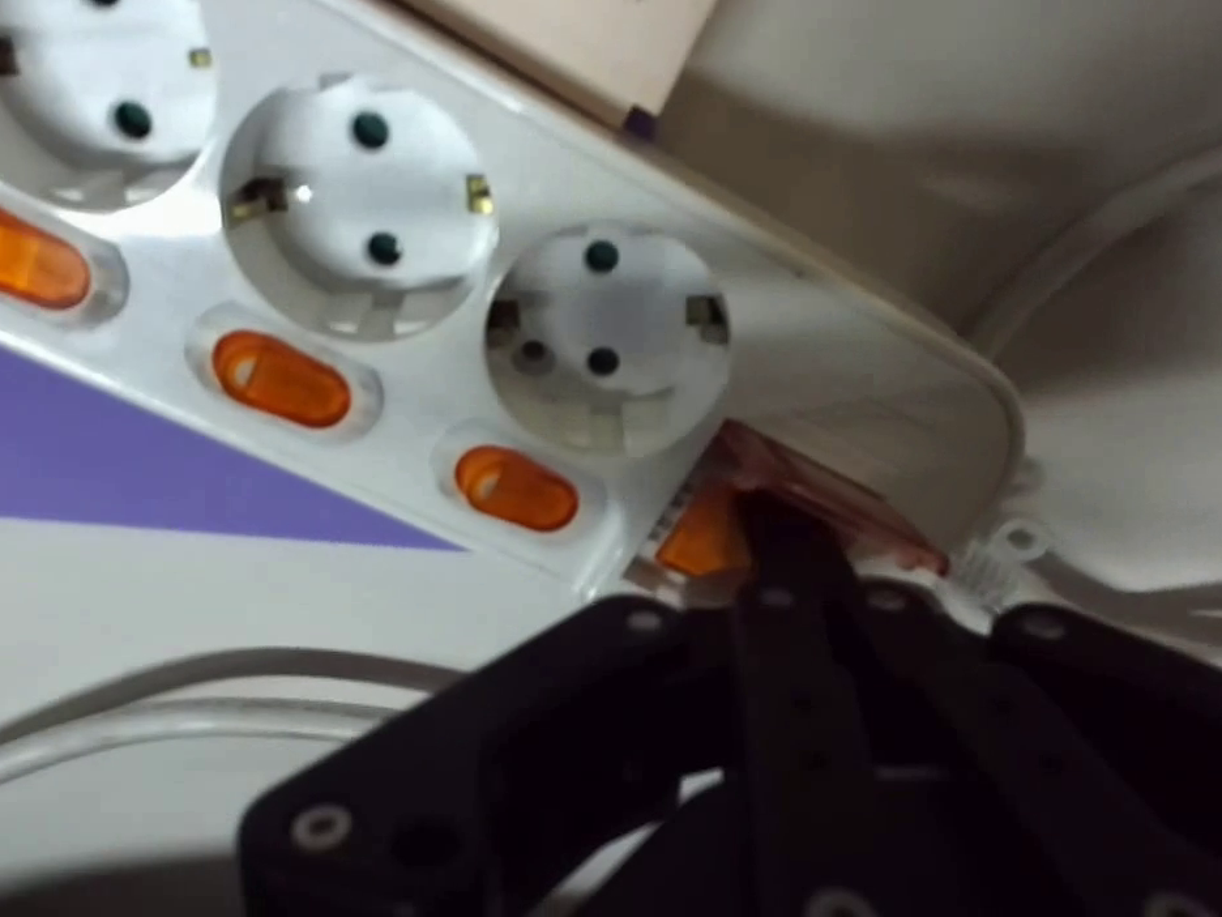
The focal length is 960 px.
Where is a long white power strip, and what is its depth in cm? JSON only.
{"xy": [187, 176], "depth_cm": 13.7}
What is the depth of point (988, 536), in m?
0.20
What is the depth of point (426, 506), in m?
0.17
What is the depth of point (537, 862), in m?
0.10
